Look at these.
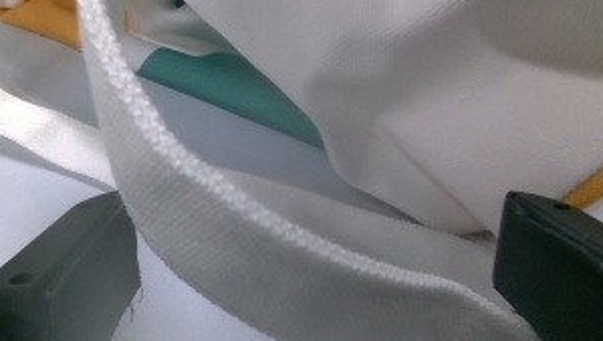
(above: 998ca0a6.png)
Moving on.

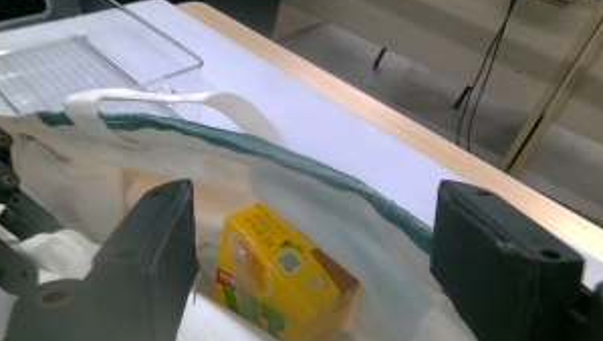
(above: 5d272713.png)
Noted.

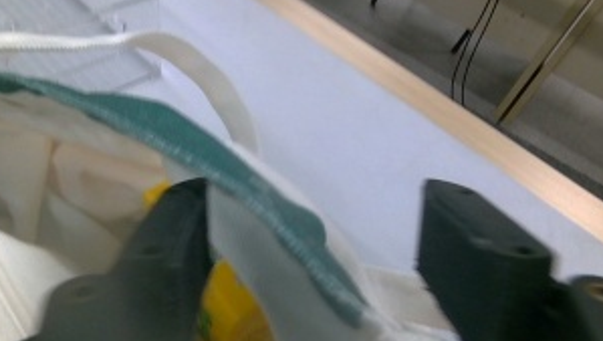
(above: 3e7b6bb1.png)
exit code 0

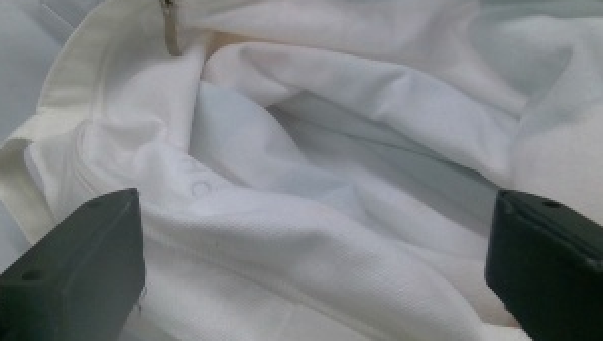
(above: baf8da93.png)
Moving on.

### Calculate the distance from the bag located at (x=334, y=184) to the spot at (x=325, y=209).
As the crow flies, the bag located at (x=334, y=184) to the spot at (x=325, y=209) is 6.7 centimetres.

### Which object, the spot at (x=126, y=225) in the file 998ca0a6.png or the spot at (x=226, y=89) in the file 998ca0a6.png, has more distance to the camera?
For the spot at (x=126, y=225) in the file 998ca0a6.png versus the spot at (x=226, y=89) in the file 998ca0a6.png, the deeper object is the spot at (x=226, y=89) in the file 998ca0a6.png.

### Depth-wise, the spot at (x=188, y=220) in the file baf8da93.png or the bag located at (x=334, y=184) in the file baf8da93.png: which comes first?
Looking at the spot at (x=188, y=220) in the file baf8da93.png and the bag located at (x=334, y=184) in the file baf8da93.png, the camera sits closer to the spot at (x=188, y=220) in the file baf8da93.png.

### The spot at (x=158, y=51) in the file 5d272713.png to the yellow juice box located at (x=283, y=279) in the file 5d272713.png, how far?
Between the spot at (x=158, y=51) in the file 5d272713.png and the yellow juice box located at (x=283, y=279) in the file 5d272713.png, the distance is 32.2 centimetres.

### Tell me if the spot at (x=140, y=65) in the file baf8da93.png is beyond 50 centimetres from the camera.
No

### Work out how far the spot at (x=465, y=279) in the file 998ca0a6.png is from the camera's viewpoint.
The distance from the camera to the spot at (x=465, y=279) in the file 998ca0a6.png is 13.5 centimetres.

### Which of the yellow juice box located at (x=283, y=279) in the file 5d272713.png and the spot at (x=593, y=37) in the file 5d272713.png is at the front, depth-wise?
Out of the yellow juice box located at (x=283, y=279) in the file 5d272713.png and the spot at (x=593, y=37) in the file 5d272713.png, closest to the camera is the yellow juice box located at (x=283, y=279) in the file 5d272713.png.

